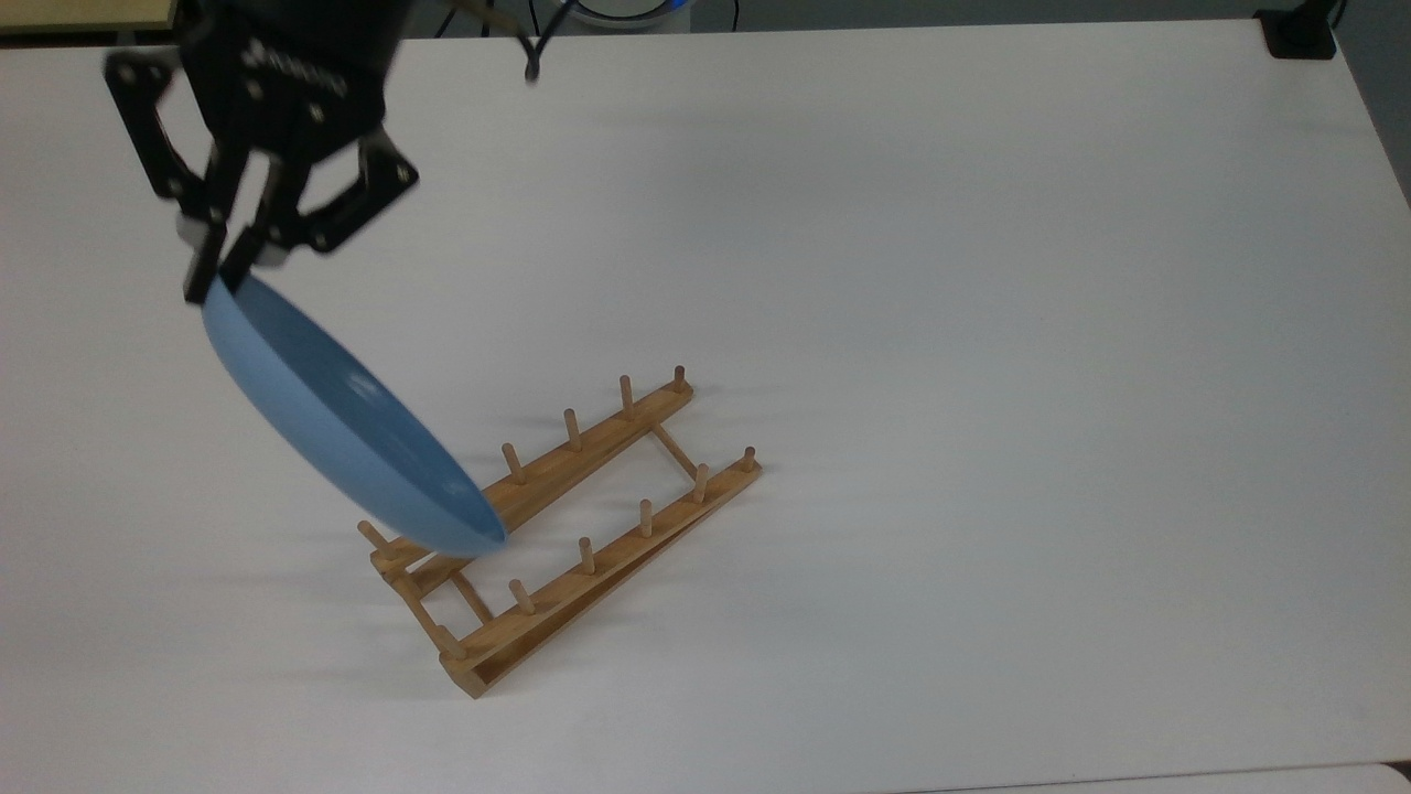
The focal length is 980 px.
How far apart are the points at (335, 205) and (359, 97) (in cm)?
4.8
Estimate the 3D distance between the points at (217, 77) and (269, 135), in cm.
2.8
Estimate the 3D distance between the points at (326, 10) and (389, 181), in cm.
8.1
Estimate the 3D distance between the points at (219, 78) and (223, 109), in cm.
1.2
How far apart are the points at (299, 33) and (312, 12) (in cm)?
0.9
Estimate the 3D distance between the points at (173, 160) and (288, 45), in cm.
6.5
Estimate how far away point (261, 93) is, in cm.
39.4
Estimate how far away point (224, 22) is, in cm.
38.5
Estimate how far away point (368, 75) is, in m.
0.419
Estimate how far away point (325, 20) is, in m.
0.377
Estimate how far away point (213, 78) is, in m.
0.392
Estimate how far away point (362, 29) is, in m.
0.388
